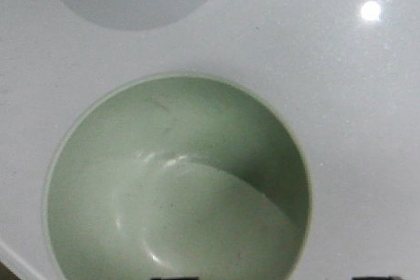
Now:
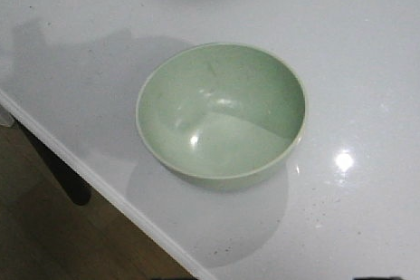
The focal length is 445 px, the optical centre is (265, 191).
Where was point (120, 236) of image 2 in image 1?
hidden
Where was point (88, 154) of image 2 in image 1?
[2, 240]
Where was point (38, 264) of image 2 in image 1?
hidden
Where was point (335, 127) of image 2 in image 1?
[353, 169]
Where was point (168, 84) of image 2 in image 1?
[88, 152]
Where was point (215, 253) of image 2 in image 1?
out of view
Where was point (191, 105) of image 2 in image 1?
[134, 162]
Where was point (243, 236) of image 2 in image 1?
out of view
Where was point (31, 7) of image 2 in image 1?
out of view
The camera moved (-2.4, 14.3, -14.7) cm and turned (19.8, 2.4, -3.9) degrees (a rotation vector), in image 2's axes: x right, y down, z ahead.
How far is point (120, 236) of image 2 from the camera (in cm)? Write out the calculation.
Match in image 1: hidden, so can't triangulate
Depth ≈ 115.9 cm
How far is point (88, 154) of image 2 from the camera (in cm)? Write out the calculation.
Match in image 1: (2, 240)
Lens distortion: small
Corrected for the turn = (2, 240) rotated by (-19.8, -2.4, 3.9) degrees = (-61, 390)
Shift in y = 390 - 154 = 236 px
Pixels from centre = 390 - 191 = 199 px
Depth = (focal length · move down - pixels from centre · move ahead) / shift = (445 · 14.3 - 199 · (-14.7)) / 236 = (6363.5 - (-2925.3)) / 236 = 9288.8 / 236 = 39.4 cm
